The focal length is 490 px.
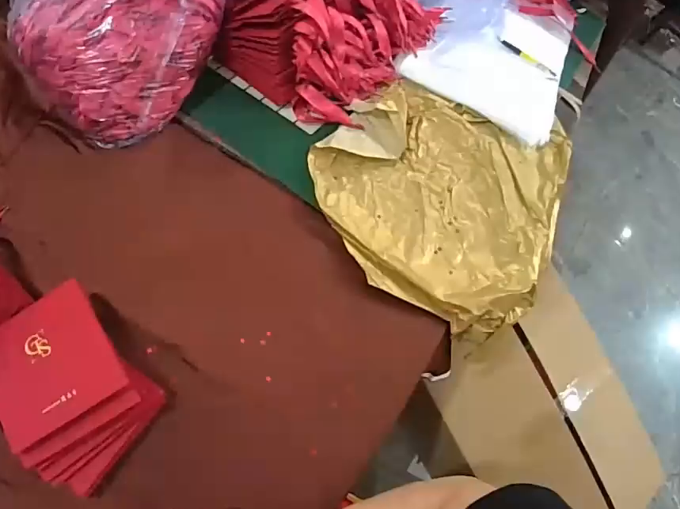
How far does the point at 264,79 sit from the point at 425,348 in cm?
41.3

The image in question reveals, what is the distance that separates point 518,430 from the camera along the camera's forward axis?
0.76m

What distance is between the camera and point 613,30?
1.00 metres

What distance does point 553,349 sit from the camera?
2.770 ft

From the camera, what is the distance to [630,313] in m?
1.25

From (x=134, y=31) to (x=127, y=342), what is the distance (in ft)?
1.25

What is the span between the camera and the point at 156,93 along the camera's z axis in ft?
1.87

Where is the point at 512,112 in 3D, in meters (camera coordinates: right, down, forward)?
(0.275, -0.221, 0.710)

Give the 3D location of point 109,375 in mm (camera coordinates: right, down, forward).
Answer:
(-212, 114, 406)

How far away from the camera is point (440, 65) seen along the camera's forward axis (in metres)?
0.72

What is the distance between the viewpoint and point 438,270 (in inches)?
22.26

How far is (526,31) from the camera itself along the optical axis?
798 millimetres

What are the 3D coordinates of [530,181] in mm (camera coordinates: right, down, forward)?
(272, -102, 651)

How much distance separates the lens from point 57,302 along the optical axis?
17.43 inches
